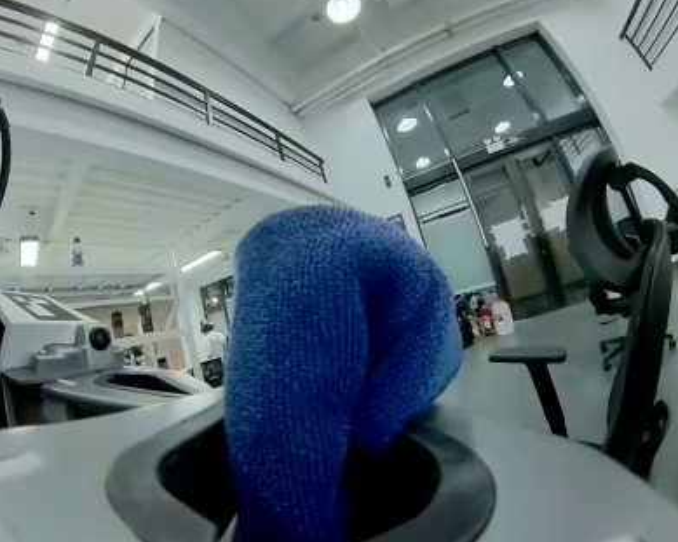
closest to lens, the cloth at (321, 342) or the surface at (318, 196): cloth at (321, 342)
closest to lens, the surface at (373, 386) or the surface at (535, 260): surface at (373, 386)
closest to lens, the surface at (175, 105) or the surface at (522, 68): surface at (175, 105)
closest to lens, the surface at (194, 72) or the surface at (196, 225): surface at (194, 72)
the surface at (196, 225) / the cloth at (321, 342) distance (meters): 4.0
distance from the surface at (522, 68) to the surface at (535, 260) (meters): 3.3
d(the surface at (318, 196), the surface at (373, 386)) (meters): 3.8
